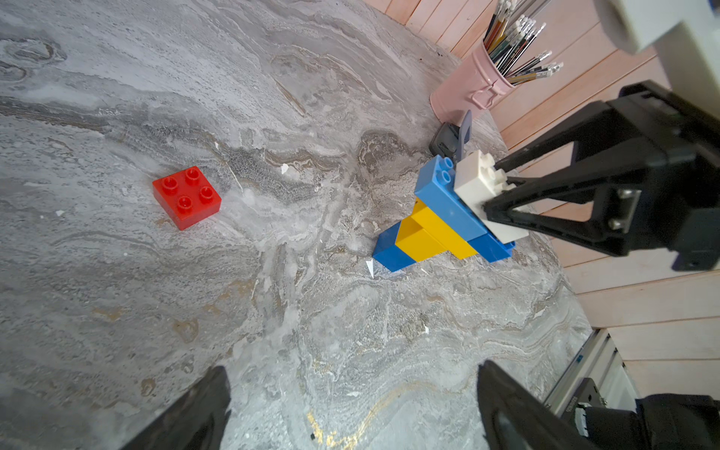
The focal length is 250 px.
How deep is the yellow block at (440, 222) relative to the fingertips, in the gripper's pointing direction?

around 0.119 meters

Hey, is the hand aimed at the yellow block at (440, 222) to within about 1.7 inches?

no

